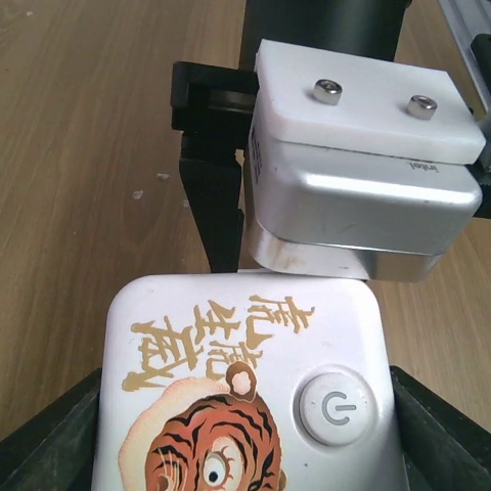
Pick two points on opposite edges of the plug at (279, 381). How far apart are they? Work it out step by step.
Physical size ≈ 5.5 cm
Edges: (101, 381), (391, 381)
Apparent size = 391 - 101 = 290 px
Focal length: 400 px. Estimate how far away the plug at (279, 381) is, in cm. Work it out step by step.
Depth = focal length · physical size / apparent size = 400 · 5.5 / 290 = 7.6 cm
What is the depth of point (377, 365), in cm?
7.8
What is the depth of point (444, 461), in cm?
6.5
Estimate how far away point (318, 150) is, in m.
0.070
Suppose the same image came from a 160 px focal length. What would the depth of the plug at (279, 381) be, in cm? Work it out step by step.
Depth = focal length · physical size / apparent size = 160 · 5.5 / 290 = 3.0 cm
